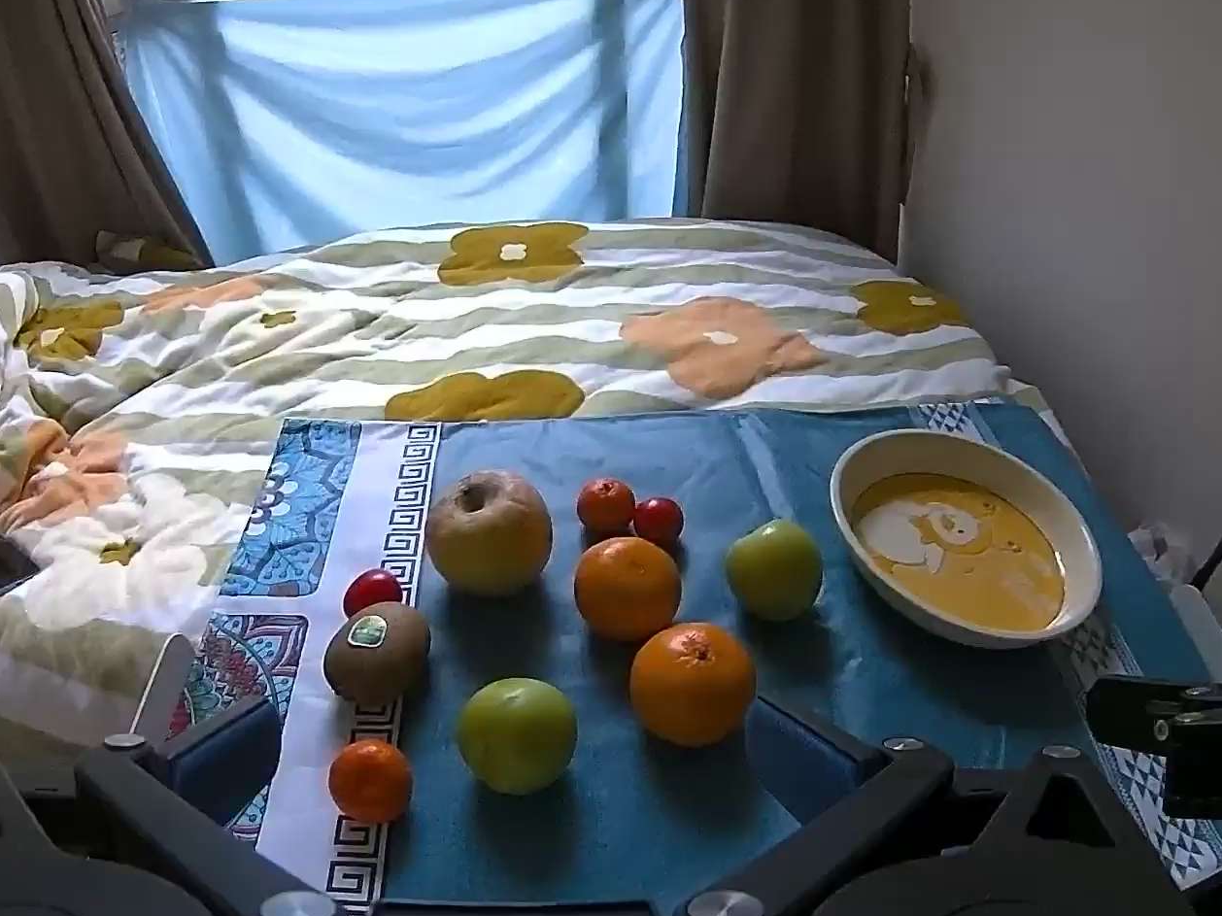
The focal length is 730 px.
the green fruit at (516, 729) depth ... 30.5 cm.
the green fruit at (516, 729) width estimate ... 5.4 cm.
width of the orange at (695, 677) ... 6.0 cm.
